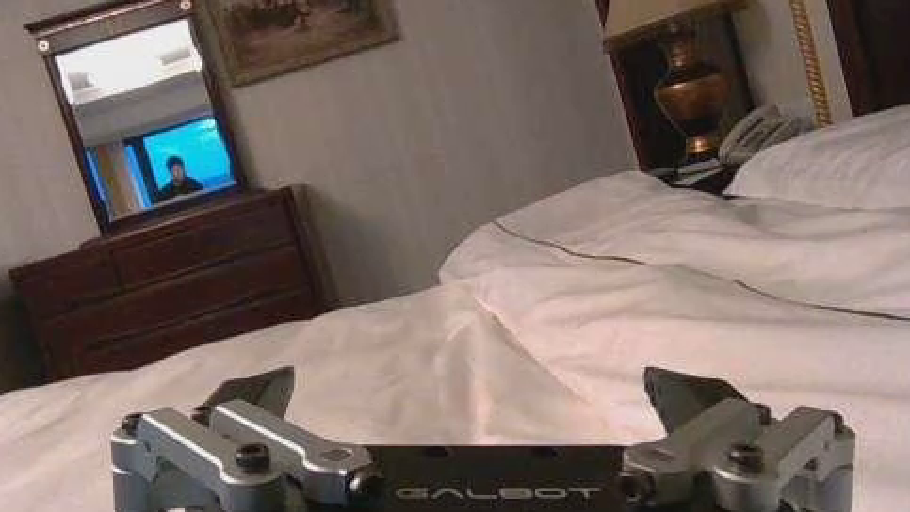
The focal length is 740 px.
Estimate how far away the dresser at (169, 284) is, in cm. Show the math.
Physical span ≈ 113.3 cm
Edge pixels: (32, 324), (309, 245)
Span in pixels = √((309 - 32)² + (324 - 245)²) = 288 px
Depth = focal length · physical span / span in pixels = 740 · 113.3 / 288 = 291.1 cm
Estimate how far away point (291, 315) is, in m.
2.96
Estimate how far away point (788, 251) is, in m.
0.62
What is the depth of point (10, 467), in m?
0.97
